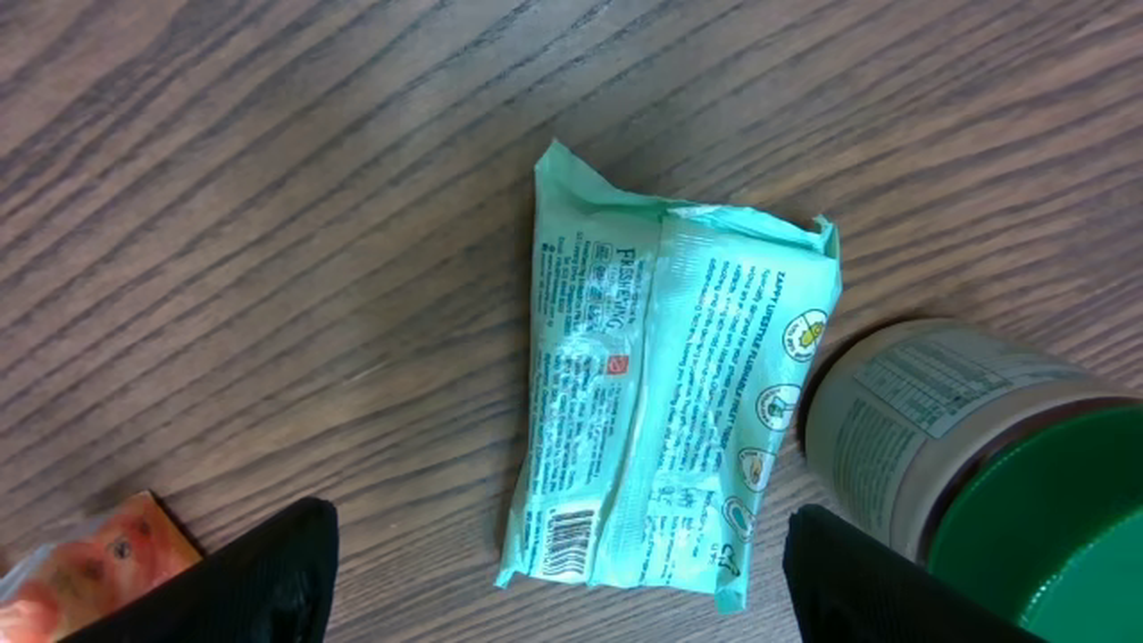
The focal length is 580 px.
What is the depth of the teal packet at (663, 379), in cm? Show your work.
Actual size ≈ 6.5 cm
Endpoints: (532, 365), (800, 395)
Size in the image = √((800 − 532)² + (395 − 365)²) = 270 px
Distance = focal length × actual size / size in the image = 580 × 6.5 / 270 = 14.0 cm
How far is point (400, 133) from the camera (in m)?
0.15
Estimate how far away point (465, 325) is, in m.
0.16
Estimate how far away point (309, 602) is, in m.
0.09
